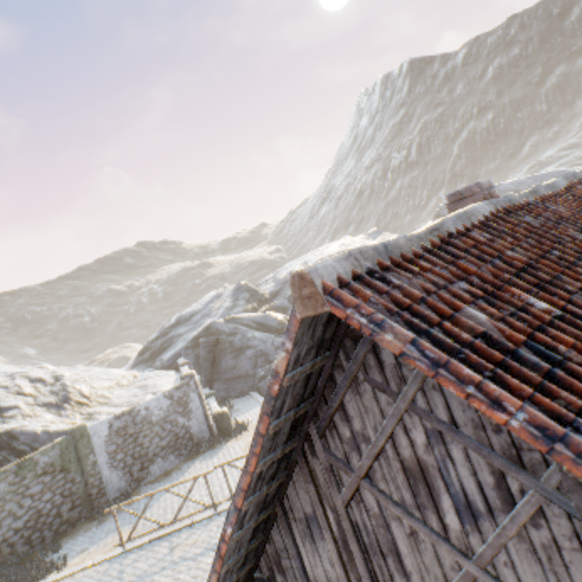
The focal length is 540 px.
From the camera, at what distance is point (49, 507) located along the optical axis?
19851 mm

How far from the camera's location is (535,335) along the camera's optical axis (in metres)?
4.08

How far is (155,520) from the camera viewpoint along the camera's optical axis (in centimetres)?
1712

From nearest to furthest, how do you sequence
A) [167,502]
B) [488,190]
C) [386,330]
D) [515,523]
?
[386,330]
[515,523]
[488,190]
[167,502]

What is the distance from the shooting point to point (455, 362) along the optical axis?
11.4 feet

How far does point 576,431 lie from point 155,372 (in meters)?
35.7

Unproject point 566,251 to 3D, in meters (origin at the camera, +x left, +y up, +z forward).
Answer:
(-2.63, 0.45, 5.76)

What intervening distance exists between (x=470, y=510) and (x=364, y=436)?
2.86 feet

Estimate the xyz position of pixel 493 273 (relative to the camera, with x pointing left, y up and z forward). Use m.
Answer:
(-1.65, 0.20, 4.88)

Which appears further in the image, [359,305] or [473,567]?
[473,567]

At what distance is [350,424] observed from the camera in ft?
16.0

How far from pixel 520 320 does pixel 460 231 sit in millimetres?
1487

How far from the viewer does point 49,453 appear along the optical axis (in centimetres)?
2015

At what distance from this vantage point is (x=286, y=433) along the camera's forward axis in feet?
16.3

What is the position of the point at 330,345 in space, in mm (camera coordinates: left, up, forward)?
(-285, -417, 4720)

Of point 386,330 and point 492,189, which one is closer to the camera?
point 386,330

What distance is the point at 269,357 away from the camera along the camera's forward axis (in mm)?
34303

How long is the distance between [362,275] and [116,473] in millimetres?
20663

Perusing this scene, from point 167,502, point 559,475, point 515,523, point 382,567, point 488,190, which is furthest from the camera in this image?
point 167,502

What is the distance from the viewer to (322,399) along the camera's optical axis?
5.02 m

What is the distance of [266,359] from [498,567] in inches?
1186

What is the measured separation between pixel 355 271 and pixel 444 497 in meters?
1.79

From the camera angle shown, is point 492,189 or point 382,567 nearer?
point 382,567
